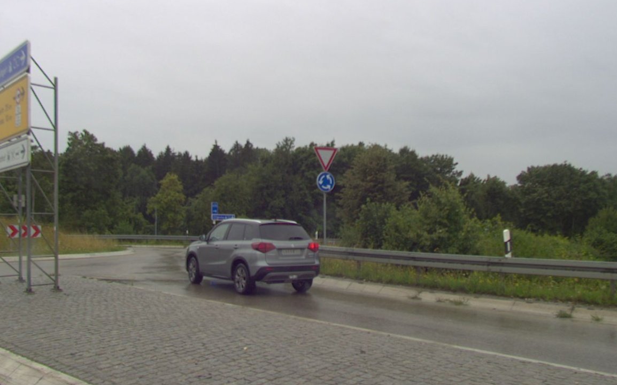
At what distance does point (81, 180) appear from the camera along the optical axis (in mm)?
53179

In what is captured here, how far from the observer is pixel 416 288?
1156cm

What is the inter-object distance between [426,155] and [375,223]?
2129 inches

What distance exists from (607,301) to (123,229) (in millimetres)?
47212

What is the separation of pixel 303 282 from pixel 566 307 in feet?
16.6

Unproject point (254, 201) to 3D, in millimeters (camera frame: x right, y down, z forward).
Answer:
(-6258, 1032, 61610)

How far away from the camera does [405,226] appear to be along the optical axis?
61.6 feet

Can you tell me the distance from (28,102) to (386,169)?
2337 cm

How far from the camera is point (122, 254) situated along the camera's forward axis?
25.1 metres

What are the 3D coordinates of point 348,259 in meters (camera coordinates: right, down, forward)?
(1.19, 1.97, 16.18)

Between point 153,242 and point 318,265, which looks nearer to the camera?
point 318,265

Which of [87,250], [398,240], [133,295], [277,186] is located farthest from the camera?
[277,186]

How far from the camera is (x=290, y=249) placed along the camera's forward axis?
11.0 meters

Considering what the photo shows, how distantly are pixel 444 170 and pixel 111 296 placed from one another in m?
69.4

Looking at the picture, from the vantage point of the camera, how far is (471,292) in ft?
35.9

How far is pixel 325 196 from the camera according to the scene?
212ft

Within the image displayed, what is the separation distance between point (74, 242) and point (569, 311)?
74.8 feet

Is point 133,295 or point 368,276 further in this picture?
point 368,276

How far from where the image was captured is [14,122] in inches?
369

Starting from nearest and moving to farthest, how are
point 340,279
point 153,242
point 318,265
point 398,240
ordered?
1. point 318,265
2. point 340,279
3. point 398,240
4. point 153,242

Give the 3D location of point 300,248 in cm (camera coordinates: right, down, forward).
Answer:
(-17, 115, 1115)

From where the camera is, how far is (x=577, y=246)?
46.1 ft

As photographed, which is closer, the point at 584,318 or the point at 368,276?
the point at 584,318
